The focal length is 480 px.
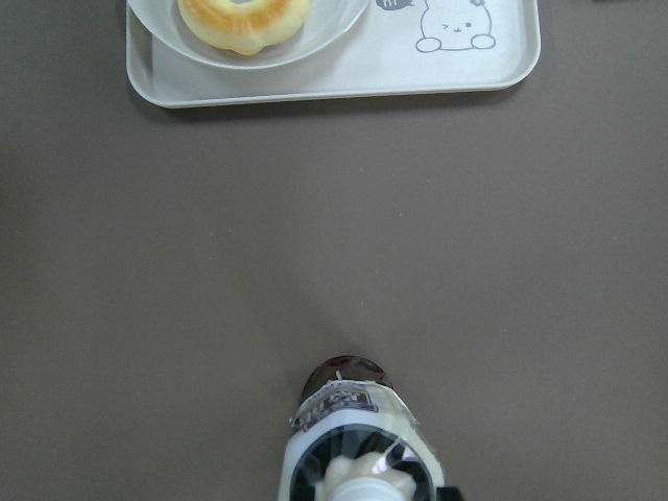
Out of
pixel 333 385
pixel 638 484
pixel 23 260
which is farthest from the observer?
pixel 23 260

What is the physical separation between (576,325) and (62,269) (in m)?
0.379

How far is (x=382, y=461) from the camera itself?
17.2 cm

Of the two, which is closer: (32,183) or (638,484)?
(638,484)

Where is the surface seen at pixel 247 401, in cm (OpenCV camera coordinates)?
(-6.3, 10.9, 34.6)

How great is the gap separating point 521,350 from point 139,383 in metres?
0.276

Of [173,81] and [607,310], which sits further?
[173,81]

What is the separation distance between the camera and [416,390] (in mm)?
344

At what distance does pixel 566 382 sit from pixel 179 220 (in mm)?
304

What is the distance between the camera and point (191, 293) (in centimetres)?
35.5

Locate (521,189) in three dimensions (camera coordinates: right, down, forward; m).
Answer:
(0.137, -0.044, 0.356)

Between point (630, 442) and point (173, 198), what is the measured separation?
0.372 metres

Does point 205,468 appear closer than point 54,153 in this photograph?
Yes

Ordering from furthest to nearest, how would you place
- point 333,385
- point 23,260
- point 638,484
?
point 23,260 > point 638,484 > point 333,385

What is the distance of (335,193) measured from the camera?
1.179 ft

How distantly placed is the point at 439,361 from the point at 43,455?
0.293 m

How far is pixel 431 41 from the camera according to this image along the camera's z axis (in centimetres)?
36.7

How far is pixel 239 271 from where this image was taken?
1.166ft

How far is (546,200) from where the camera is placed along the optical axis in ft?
1.164

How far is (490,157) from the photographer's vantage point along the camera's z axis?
14.13 inches

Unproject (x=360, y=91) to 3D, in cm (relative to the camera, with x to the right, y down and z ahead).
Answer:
(1.9, -11.7, 35.9)

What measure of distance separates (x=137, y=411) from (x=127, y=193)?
0.526 ft

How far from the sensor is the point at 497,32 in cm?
36.6
